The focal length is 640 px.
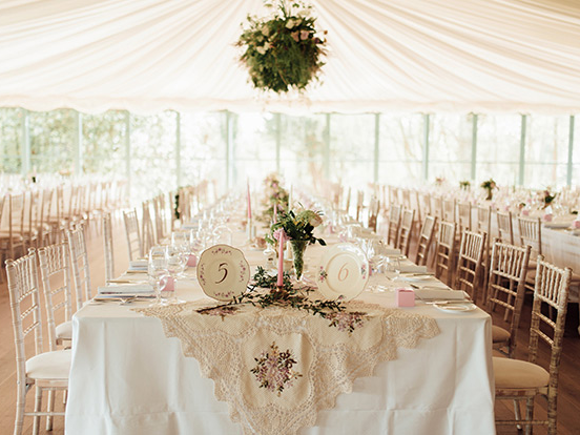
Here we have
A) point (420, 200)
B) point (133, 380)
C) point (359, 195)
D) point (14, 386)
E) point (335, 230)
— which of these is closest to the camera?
point (133, 380)

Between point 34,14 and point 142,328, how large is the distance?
12.8 feet

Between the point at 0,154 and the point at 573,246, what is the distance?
12.7 m

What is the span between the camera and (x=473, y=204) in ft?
29.3

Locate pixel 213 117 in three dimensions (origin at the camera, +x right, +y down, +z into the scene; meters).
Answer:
(-1.81, -2.38, 15.11)

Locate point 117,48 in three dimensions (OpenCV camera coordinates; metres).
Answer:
(-2.12, -2.06, 7.77)

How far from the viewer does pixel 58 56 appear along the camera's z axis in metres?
7.78

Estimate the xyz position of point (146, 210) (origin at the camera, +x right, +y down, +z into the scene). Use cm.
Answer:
(-146, -7, 647)

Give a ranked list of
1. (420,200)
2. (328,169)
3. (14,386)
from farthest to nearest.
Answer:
1. (328,169)
2. (420,200)
3. (14,386)

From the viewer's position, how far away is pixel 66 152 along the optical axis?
14.8m

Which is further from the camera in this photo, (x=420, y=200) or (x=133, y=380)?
(x=420, y=200)

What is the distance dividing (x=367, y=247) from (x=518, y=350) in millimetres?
1880

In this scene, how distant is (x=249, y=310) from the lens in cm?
275

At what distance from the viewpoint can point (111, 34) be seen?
6964mm

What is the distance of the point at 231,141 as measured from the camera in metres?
15.3

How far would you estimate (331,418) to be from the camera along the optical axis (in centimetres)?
268

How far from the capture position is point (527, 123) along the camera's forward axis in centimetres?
1556

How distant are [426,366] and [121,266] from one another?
595cm

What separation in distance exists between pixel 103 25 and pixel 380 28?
9.74 ft

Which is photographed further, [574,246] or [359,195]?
[359,195]

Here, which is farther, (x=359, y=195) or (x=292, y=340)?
(x=359, y=195)

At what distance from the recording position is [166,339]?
8.75 feet

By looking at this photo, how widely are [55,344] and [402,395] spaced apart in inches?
72.5
